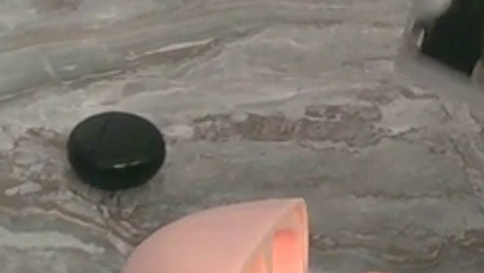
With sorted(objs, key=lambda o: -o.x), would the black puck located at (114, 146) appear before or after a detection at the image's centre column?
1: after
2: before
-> 1
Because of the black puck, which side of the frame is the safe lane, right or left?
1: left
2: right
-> 2
